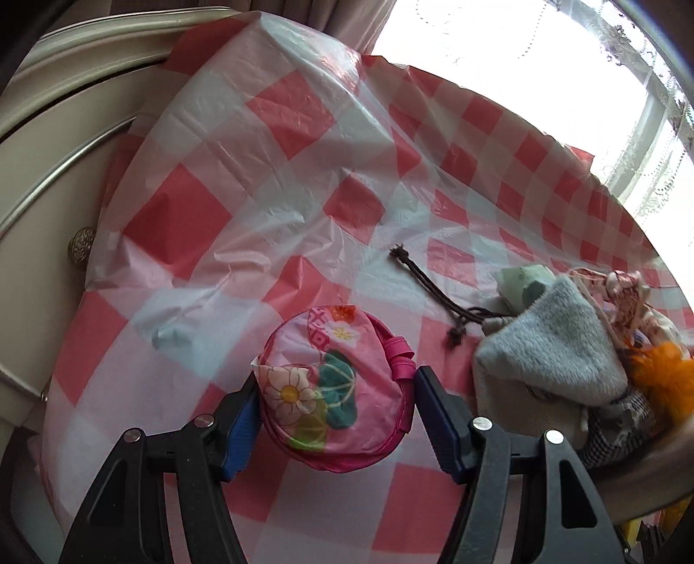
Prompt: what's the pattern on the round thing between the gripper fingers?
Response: colourful flowers and leaves

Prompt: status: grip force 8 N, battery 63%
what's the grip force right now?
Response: 8 N

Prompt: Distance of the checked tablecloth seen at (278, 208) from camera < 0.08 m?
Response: no

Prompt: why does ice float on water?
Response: ice is less dense than liquid water, so it floats.

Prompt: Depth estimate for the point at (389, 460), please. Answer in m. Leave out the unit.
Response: 0.127

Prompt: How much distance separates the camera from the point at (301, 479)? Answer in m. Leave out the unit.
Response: 0.112

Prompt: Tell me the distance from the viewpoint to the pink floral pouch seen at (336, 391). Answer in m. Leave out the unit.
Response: 0.093

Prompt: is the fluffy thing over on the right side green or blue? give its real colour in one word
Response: orange

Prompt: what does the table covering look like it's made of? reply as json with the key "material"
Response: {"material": "plastic"}

